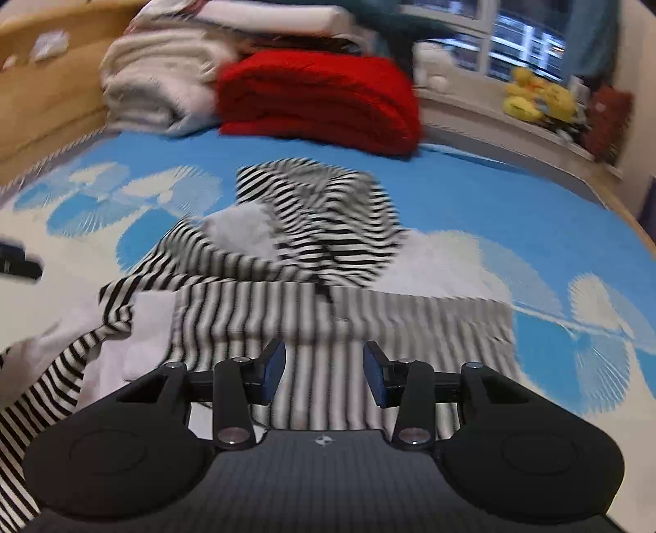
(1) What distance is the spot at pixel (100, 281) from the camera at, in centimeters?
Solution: approximately 37.0 cm
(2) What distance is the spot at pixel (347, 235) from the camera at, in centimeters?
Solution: approximately 42.3 cm
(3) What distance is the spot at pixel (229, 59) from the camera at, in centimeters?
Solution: approximately 73.9 cm
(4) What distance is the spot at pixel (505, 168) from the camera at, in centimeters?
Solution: approximately 79.3 cm
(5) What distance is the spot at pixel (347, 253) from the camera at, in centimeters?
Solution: approximately 41.0 cm
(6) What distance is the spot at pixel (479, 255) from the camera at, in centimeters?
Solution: approximately 45.7 cm
